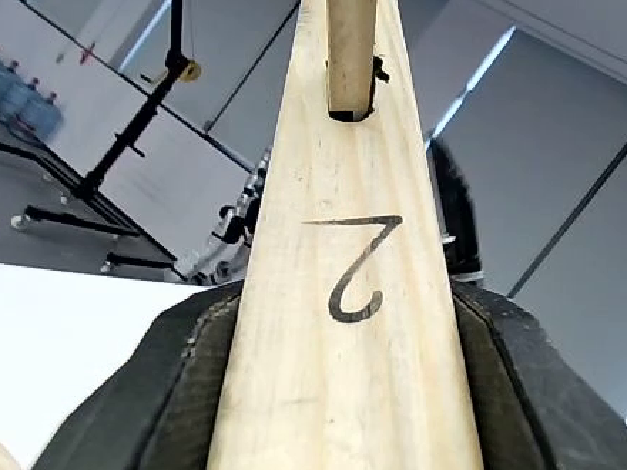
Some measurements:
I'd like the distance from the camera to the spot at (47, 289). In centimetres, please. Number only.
56.9
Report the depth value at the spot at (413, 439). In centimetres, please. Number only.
6.4
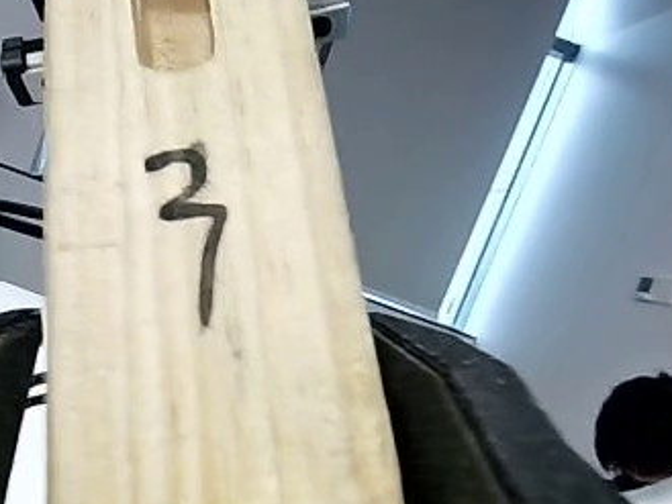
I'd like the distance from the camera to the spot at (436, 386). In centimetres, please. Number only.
7.5
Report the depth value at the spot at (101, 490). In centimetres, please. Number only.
6.3
